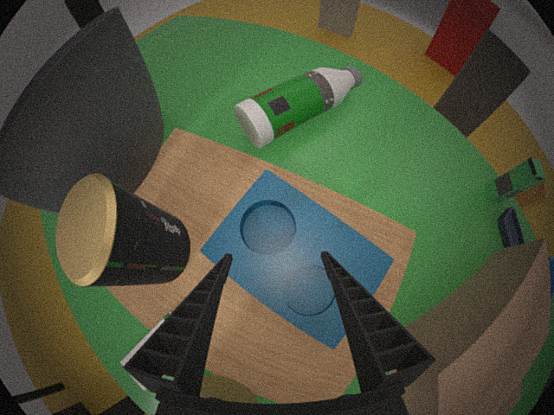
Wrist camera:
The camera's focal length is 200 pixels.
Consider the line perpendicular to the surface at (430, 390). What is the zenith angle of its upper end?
90 deg
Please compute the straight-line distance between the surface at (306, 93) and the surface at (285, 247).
15cm
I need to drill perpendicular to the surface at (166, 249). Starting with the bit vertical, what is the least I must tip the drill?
90 deg
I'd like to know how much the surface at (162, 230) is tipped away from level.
90 deg
